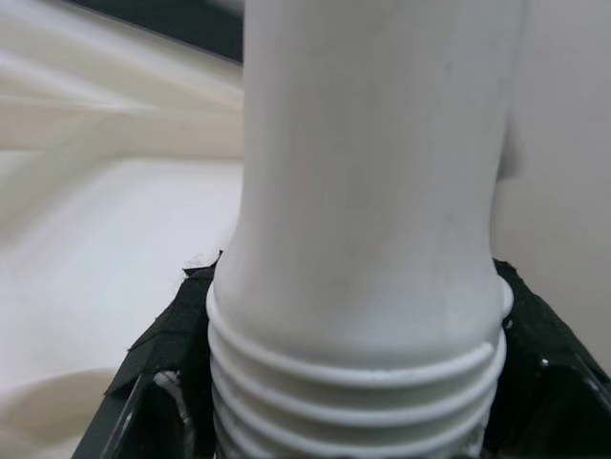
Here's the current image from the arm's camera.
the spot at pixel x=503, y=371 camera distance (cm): 6.5
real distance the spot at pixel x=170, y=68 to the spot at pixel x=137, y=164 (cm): 9.6
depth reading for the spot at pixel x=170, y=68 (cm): 28.9
